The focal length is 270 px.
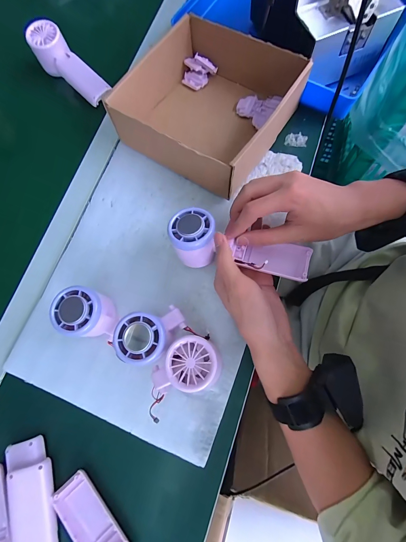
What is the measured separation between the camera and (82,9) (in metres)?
0.87

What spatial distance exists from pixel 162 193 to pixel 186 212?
9.3 centimetres

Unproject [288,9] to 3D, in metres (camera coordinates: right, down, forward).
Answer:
(0.107, -0.328, 0.335)

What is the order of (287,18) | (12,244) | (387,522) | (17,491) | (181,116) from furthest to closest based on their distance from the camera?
(12,244) → (181,116) → (287,18) → (17,491) → (387,522)

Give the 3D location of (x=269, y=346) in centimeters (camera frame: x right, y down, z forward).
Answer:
(6.8, 7.7, 27.3)

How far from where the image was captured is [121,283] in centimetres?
35.2

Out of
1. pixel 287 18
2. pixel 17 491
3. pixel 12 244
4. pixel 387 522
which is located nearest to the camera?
pixel 387 522

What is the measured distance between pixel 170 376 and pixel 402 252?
37.7 cm

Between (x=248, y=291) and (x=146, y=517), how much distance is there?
0.983 ft

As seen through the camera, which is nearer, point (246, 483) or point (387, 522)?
point (387, 522)

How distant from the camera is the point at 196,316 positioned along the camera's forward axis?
0.33 m

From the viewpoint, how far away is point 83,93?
1.446ft

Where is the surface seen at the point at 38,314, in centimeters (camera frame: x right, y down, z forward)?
(-21.9, 5.8, 35.5)

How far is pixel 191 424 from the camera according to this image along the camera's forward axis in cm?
30.5

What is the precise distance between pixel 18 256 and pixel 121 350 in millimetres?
727

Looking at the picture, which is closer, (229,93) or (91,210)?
(91,210)

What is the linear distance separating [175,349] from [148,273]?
0.12 m

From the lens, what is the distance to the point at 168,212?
378 millimetres

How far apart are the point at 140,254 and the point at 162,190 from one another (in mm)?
102

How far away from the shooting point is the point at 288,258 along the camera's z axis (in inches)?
12.21

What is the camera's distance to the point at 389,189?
292 millimetres

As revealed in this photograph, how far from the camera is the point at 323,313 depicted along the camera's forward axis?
43.1 centimetres
